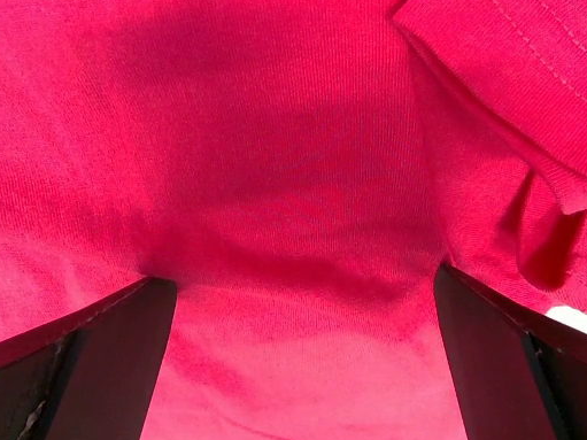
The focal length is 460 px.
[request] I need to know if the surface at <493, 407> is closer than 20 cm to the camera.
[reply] yep
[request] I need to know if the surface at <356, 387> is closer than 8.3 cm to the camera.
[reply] nope
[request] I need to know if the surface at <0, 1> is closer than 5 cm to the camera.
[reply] nope
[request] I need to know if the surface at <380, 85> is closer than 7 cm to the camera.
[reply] nope
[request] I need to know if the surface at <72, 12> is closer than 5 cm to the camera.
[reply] nope
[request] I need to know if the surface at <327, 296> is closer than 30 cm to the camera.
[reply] yep
